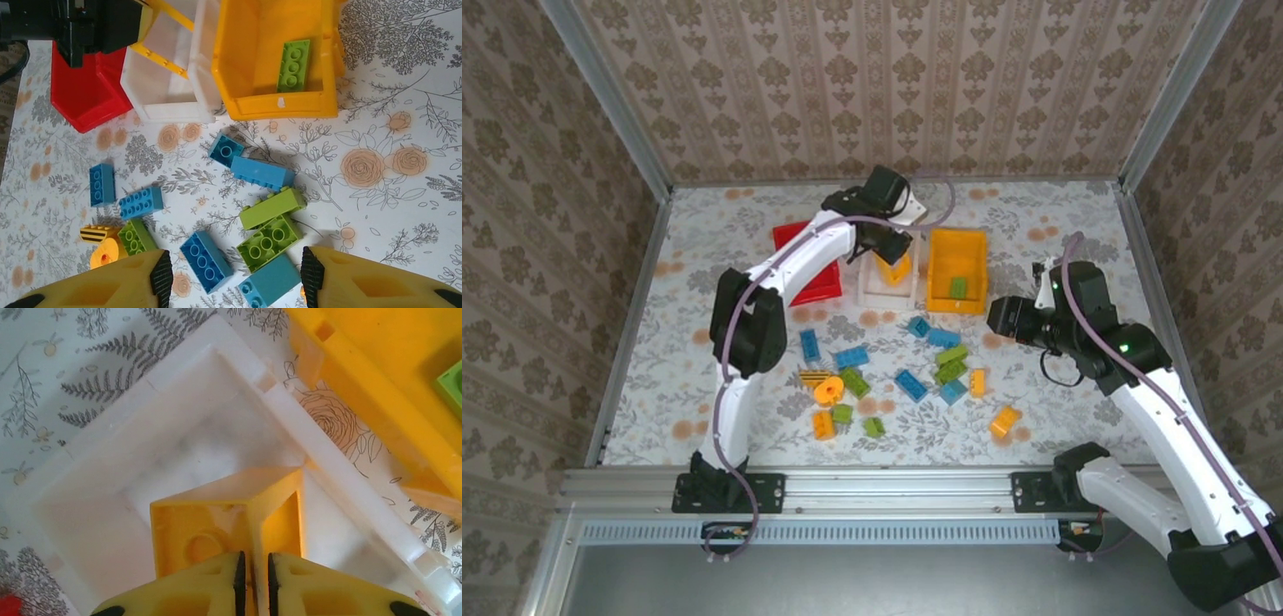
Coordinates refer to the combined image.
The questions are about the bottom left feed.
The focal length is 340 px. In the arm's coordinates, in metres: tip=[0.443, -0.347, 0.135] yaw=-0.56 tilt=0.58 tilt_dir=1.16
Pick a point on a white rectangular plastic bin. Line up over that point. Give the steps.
White rectangular plastic bin: pixel (144, 453)
Where the gripper would land: (256, 568)
Error right in the image ≈ -0.067 m
Error up in the image ≈ 0.042 m
Image right, in the arm's axes = (cos(yaw), sin(yaw)) = (cos(-0.56), sin(-0.56)) = (0.847, -0.531)
Image up, in the arm's axes = (-sin(yaw), cos(yaw)) = (0.531, 0.847)
Move = error right * image right + error up * image up = -0.067 * (0.847, -0.531) + 0.042 * (0.531, 0.847) = (-0.034, 0.071) m
New position = tip + move = (0.443, -0.347) + (-0.034, 0.071) = (0.409, -0.276) m
Length of the move = sqrt((-0.034)^2 + 0.071^2) = 0.079 m
Already lined up (within 0.02 m)? 0.079 >= 0.02, so no
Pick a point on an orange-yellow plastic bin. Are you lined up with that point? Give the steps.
Orange-yellow plastic bin: pixel (378, 341)
Where the gripper would land: (256, 568)
Error right in the image ≈ 0.066 m
Error up in the image ≈ 0.107 m
Image right, in the arm's axes = (cos(yaw), sin(yaw)) = (cos(-0.56), sin(-0.56)) = (0.847, -0.531)
Image up, in the arm's axes = (-sin(yaw), cos(yaw)) = (0.531, 0.847)
Move = error right * image right + error up * image up = 0.066 * (0.847, -0.531) + 0.107 * (0.531, 0.847) = (0.113, 0.056) m
New position = tip + move = (0.443, -0.347) + (0.113, 0.056) = (0.556, -0.291) m
Length of the move = sqrt(0.113^2 + 0.056^2) = 0.126 m
Lined up (within 0.02 m)? 0.126 >= 0.02, so no
